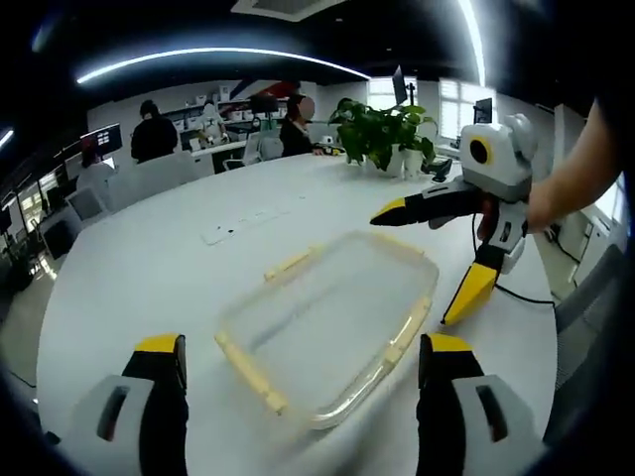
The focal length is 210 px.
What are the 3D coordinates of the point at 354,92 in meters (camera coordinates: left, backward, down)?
(-1.208, -4.906, -4.228)

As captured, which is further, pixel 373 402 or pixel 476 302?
pixel 373 402

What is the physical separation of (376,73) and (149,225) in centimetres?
635.1

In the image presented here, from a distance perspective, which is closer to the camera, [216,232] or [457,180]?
[457,180]

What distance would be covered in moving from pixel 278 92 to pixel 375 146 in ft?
18.588

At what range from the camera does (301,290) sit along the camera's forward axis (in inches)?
9.82

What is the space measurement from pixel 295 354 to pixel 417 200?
8.04 inches

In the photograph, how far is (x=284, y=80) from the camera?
15.255ft

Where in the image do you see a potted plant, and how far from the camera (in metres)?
(382, 129), 0.552 metres

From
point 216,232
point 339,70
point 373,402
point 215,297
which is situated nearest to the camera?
point 373,402

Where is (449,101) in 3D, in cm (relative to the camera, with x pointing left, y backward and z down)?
(-342.7, -355.2, -344.3)

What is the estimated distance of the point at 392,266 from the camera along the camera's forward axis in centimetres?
28.1

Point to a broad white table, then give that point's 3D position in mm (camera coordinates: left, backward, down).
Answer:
(149,268), at (286, -284, 50)

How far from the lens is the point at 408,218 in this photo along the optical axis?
0.220m

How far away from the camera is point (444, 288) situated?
0.235 meters

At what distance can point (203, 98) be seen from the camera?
12.001 feet

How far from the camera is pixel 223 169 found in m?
2.855

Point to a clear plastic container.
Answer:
(332, 332)

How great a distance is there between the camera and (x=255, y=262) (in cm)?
29.8

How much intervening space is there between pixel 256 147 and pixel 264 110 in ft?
5.769
